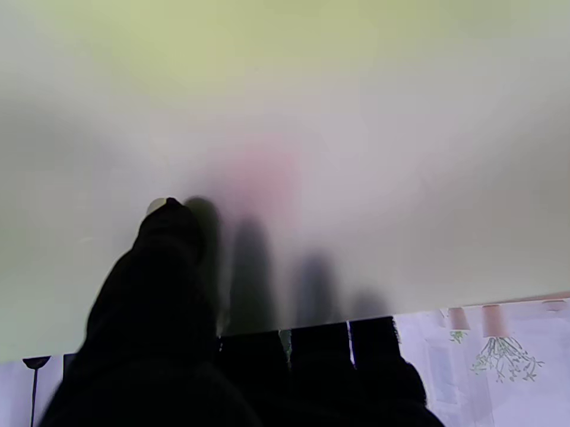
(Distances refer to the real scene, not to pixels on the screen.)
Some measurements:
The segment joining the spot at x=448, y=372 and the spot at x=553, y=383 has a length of 149 millimeters.
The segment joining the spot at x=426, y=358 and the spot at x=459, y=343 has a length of 71 millimeters.
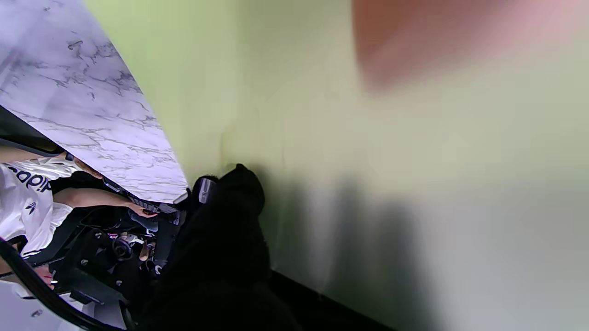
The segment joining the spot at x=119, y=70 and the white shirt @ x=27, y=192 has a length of 1138 millimeters.
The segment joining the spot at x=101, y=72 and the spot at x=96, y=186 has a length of 1251 millimeters.
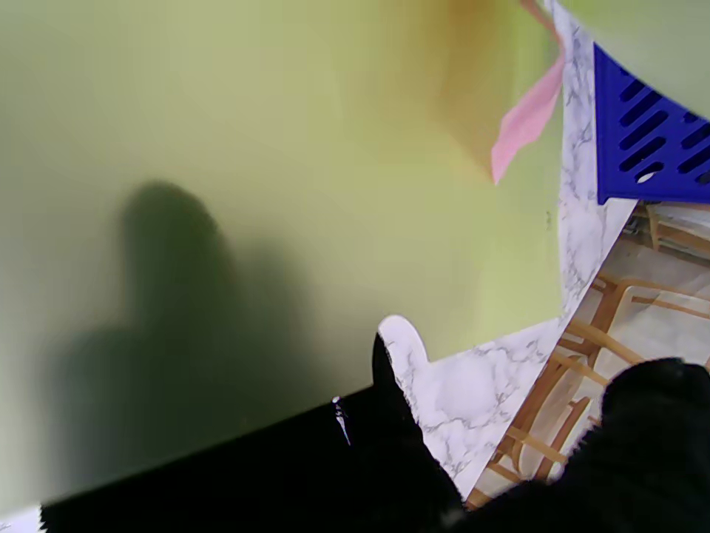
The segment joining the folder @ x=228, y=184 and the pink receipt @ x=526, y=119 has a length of 246 millimeters.
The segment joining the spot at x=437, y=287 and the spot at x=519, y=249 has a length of 115 millimeters.
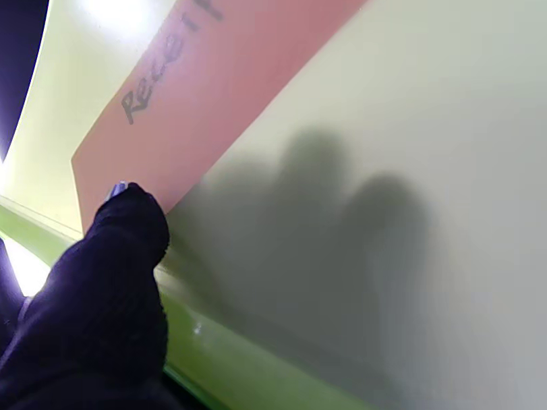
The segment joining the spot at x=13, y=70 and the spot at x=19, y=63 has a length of 88 millimeters.
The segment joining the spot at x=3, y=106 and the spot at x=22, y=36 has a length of 678 millimeters.
